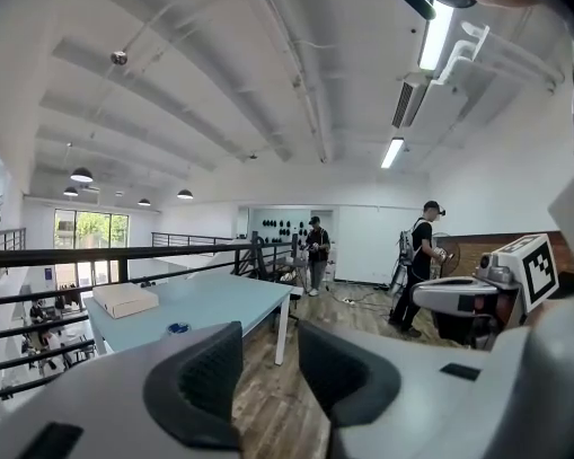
I'd like the distance from the camera to the spot at (158, 181). [metres] 5.53
Which is the more distant of the spot at (271, 365) and the spot at (380, 271)? spot at (380, 271)
How far is the spot at (409, 206) from where the picture was taken (metres)? 4.10
Guess how far the spot at (351, 161) is from the lens. [metres] 4.61
From this vantage point, how far off is the spot at (335, 273) (metres)? 4.63
